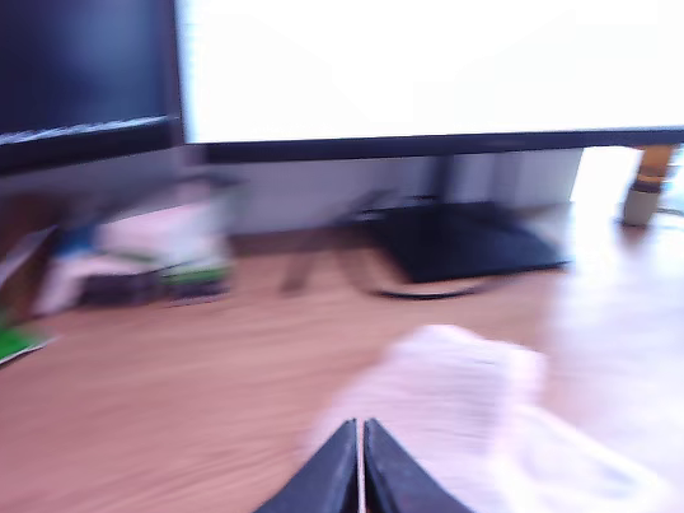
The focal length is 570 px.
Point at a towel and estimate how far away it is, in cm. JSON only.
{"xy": [472, 407], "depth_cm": 36.6}
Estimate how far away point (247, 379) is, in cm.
38.0
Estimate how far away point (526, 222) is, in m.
0.663
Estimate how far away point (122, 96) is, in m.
0.400
